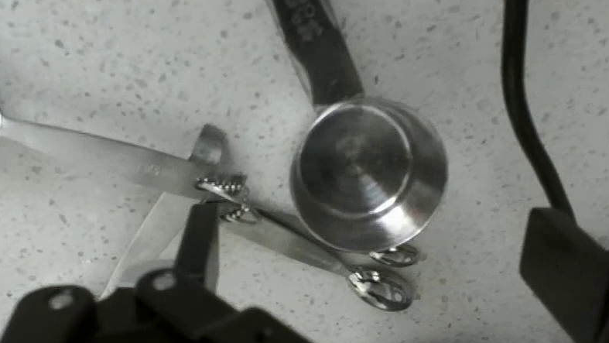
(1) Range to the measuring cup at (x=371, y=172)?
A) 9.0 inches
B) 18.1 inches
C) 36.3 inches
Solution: A
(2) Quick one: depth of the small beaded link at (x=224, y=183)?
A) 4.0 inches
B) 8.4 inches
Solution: B
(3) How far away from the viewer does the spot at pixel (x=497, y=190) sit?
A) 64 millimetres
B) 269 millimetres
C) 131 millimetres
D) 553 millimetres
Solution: B
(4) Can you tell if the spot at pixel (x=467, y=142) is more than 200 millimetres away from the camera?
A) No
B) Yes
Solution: B
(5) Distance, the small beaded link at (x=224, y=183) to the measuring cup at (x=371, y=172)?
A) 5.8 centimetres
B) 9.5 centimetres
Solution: A
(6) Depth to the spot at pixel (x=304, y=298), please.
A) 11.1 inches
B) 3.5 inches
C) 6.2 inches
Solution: A
